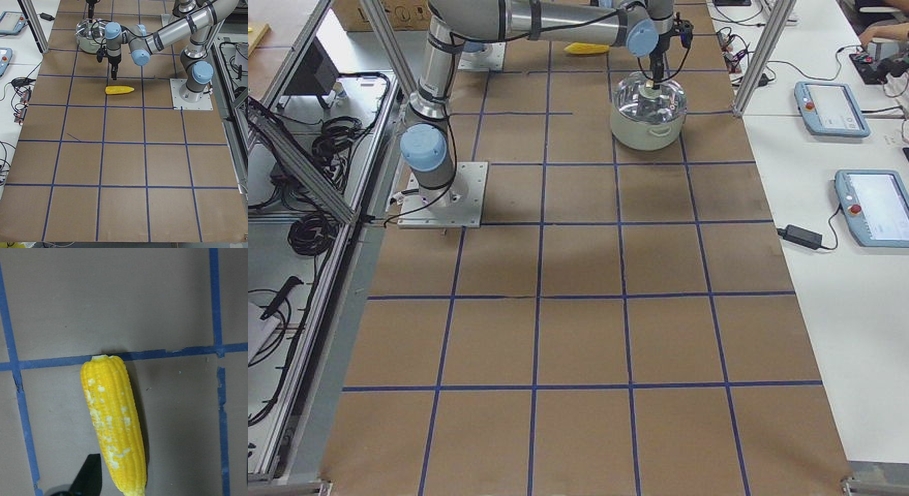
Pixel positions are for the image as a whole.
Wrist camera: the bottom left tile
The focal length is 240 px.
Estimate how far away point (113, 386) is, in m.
0.24
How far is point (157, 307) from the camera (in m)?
0.27
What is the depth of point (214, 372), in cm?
28.7
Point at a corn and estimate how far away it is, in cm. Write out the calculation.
Position in the image: (113, 423)
Edge pixels: (95, 431), (139, 421)
Size in the image = √((139 − 95)² + (431 − 421)²) = 45 px
True size ≈ 4.7 cm
Depth = focal length × true size ÷ size in the image = 240 × 4.7 ÷ 45 = 25.1 cm
